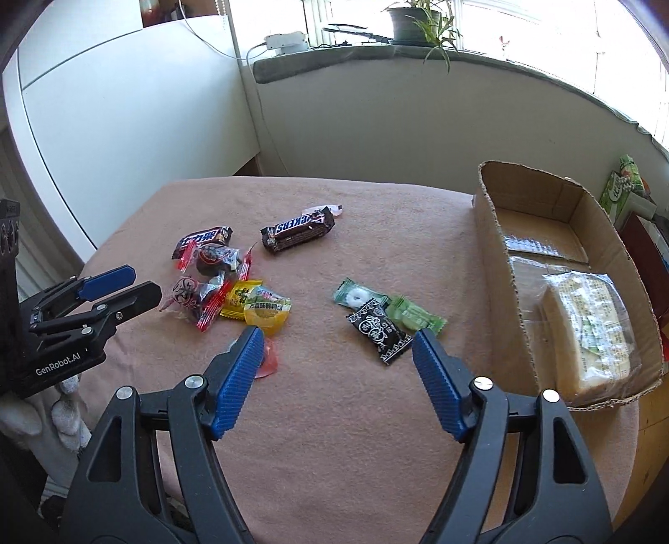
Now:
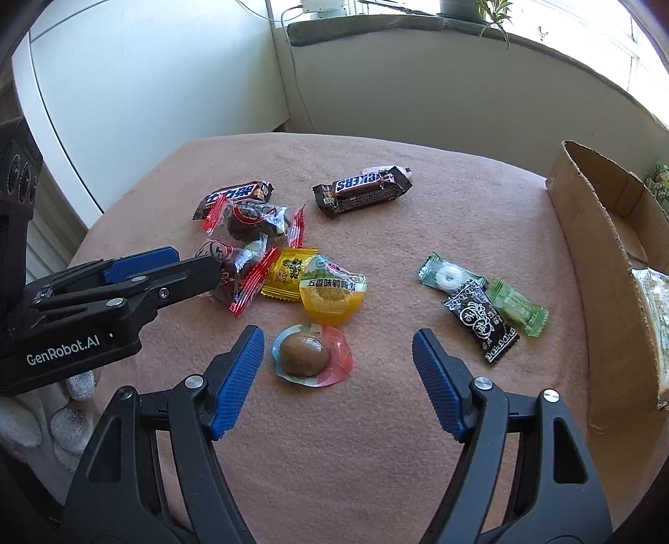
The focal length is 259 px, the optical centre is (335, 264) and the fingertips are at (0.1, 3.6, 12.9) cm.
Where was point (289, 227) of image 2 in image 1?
[240, 264]
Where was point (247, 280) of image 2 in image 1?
[209, 305]
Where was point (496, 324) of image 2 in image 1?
[390, 332]
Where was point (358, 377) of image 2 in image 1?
[283, 371]
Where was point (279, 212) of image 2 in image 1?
[233, 254]
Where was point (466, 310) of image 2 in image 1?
[364, 322]
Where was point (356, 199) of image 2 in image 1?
[291, 238]
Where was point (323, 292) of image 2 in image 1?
[259, 312]
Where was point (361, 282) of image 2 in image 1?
[287, 304]
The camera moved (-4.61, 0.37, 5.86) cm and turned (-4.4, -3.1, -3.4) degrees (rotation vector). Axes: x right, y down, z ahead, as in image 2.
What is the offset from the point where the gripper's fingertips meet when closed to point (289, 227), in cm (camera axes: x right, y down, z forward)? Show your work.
In image 1: (240, 264)
Lens distortion: too large to triangulate
Estimated depth ≈ 18.9 cm
Right of the camera = (x - centre x) × depth / focal length = (289 - 335) × 18.9 / 259 = -3.4 cm
Down from the camera = (y - centre y) × depth / focal length = (227 - 264) × 18.9 / 259 = -2.7 cm
Offset = (right, down, depth) - fingertips = (-3.4, -2.7, 18.9) - (0.1, 3.6, 12.9) = (-3.5, -6.3, 6.0) cm
Would closing now pinch that exact spot? no
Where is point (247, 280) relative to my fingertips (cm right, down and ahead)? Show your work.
In image 1: (209, 305)
Lens distortion: too large to triangulate
Estimated depth ≈ 15.4 cm
Right of the camera ≈ -5.5 cm
Down from the camera ≈ 1.0 cm
Offset = (right, down, depth) - fingertips = (-5.5, 1.0, 15.4) - (0.1, 3.6, 12.9) = (-5.6, -2.6, 2.5) cm
Would closing now pinch that exact spot? no
